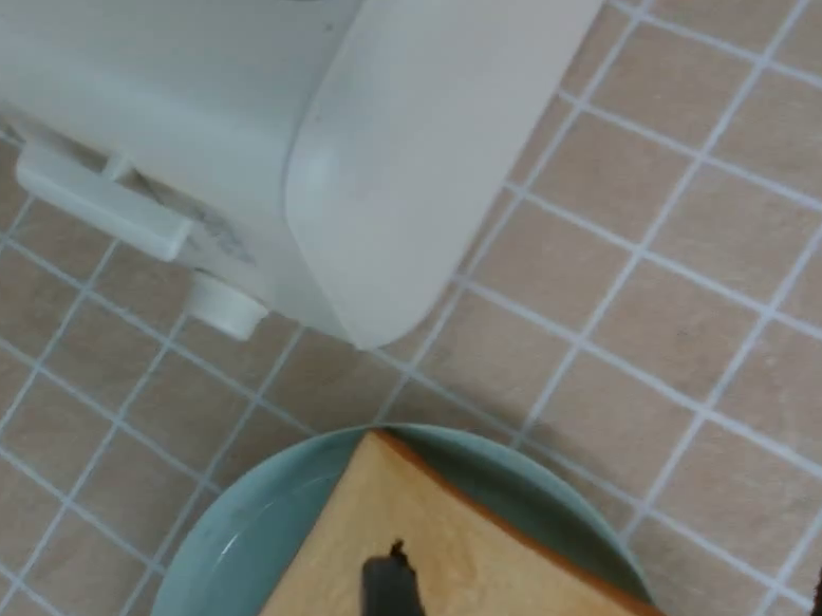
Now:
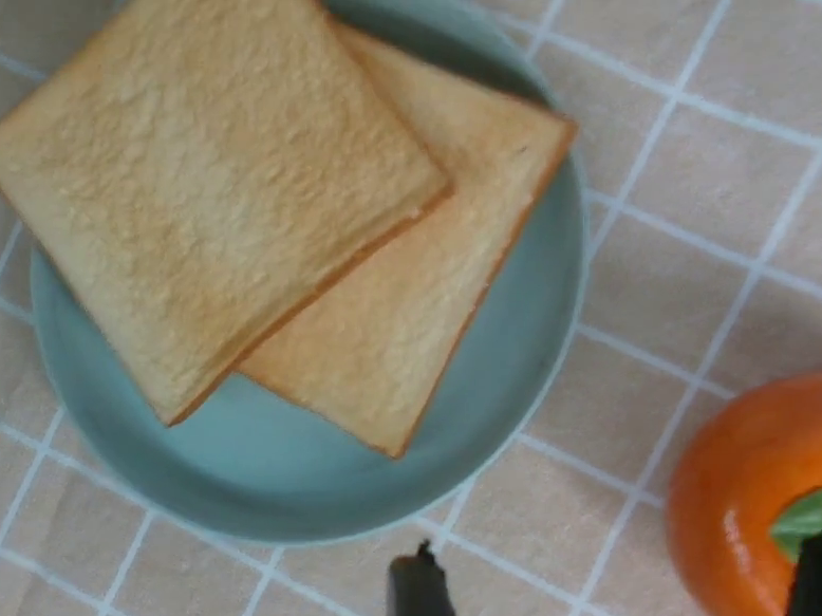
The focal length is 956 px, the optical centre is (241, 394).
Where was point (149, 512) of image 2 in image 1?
out of view
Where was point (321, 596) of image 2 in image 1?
out of view
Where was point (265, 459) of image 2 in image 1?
out of view
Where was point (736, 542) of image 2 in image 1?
out of view
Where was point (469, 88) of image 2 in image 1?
[568, 576]
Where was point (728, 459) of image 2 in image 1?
out of view
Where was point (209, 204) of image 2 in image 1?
out of view
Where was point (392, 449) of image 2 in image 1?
out of view
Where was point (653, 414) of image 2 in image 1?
out of view
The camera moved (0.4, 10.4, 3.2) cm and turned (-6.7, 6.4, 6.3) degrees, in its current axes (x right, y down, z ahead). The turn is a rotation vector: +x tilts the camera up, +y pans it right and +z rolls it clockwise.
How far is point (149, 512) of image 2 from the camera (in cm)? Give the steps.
In image 1: out of view, so can't triangulate
Estimated depth ≈ 34.5 cm
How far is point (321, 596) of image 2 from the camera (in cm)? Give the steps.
In image 1: out of view, so can't triangulate
Estimated depth ≈ 33.0 cm
